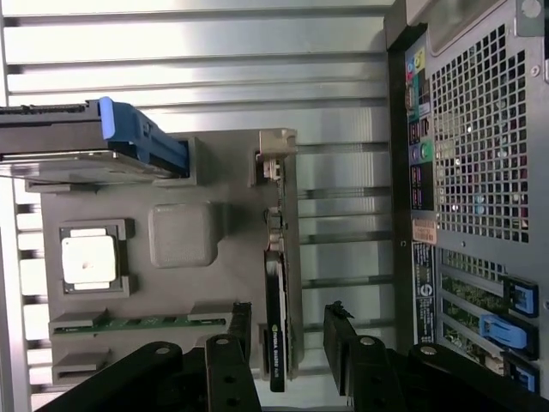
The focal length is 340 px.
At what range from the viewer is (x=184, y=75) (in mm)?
291

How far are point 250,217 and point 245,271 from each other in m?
0.05

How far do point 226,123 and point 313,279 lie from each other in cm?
15.7

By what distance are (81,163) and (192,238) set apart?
63 millimetres

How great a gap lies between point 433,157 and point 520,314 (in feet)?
0.39

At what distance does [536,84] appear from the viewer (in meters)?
0.15

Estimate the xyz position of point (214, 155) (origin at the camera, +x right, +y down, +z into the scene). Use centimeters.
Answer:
(-5.1, -4.6, 28.9)

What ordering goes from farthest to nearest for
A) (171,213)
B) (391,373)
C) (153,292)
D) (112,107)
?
(153,292), (171,213), (112,107), (391,373)

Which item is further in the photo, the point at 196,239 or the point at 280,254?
the point at 280,254

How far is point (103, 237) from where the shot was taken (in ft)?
0.89

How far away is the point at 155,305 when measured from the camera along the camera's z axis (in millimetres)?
289

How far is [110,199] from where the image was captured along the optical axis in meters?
0.28

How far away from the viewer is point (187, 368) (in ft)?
0.32

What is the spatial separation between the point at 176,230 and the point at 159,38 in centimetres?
21.8

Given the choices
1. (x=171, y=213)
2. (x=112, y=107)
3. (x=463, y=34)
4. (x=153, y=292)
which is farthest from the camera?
(x=153, y=292)

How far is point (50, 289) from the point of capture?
0.936 feet

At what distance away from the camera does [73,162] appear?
154 mm

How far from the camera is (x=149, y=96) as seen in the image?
0.956 ft

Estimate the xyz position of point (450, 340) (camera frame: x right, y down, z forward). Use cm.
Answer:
(14.8, 10.9, 28.1)

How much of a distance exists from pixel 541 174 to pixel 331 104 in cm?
17.9

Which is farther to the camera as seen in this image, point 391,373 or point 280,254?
point 280,254

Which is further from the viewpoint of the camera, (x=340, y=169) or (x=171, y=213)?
(x=340, y=169)

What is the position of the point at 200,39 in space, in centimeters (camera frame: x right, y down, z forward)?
(-6.4, -14.7, 29.0)
